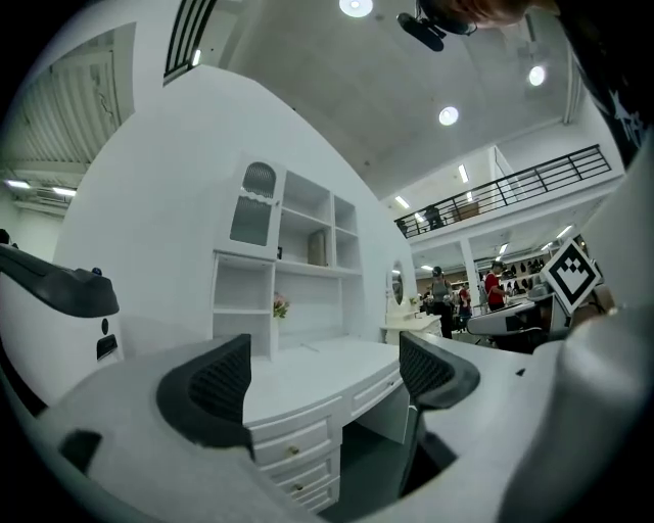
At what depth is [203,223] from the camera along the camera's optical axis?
75.2 cm

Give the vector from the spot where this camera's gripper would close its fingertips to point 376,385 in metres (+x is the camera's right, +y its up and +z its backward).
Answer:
(0.194, -0.462, -0.411)

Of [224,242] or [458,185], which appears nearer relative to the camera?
[224,242]

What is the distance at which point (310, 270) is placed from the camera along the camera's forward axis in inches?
38.44

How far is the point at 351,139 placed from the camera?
4310mm

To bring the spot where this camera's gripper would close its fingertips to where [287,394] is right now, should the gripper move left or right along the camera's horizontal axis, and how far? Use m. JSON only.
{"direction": "left", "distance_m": 0.133}

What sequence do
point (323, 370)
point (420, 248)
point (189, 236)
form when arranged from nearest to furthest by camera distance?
point (323, 370), point (189, 236), point (420, 248)

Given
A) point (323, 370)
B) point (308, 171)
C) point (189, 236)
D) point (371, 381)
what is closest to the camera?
point (371, 381)

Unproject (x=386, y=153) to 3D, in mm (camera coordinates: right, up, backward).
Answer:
(2141, 3909, -4725)

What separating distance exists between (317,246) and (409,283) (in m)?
1.91

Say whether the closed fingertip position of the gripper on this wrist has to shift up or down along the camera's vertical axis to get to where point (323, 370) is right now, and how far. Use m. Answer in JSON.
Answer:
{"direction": "down", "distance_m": 0.416}

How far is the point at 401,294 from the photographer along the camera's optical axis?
2074 mm

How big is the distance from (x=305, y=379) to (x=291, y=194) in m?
1.22

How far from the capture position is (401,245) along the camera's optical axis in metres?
2.42

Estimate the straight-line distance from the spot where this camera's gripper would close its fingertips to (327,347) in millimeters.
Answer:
940

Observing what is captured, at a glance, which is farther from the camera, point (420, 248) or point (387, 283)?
point (420, 248)

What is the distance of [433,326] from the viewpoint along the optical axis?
1.56 metres

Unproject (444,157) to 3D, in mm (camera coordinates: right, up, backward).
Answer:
(3860, 3445, -3818)

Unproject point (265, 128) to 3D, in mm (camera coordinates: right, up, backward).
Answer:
(-614, 1312, -1174)

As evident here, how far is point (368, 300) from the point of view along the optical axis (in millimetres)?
1534

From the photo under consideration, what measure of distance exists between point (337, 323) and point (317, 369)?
0.65 meters

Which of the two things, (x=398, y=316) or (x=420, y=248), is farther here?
(x=420, y=248)

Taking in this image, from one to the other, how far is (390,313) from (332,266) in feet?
3.92

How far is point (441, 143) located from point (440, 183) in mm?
1632

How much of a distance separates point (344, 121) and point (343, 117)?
107mm

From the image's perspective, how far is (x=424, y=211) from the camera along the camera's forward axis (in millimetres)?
4682

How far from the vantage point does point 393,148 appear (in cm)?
450.6
